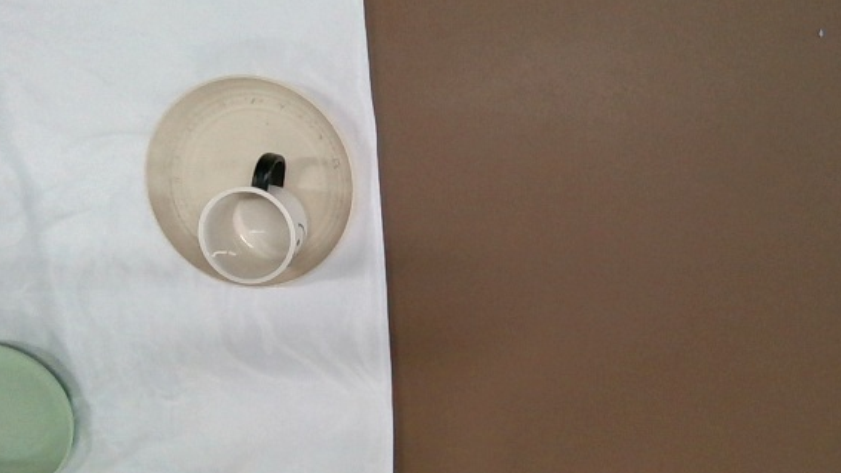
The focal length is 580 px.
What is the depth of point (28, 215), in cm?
63.9
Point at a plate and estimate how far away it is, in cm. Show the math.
Pixel: (233, 119)
Opposite edges: (147, 180), (352, 180)
Size in the image = 352 - 147 = 205 px
True size ~ 21.9 cm
Depth = focal length * true size / size in the image = 580 * 21.9 / 205 = 62.0 cm
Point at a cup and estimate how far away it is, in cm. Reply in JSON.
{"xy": [254, 226], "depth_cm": 63.4}
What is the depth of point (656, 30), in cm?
59.5
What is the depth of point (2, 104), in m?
0.613
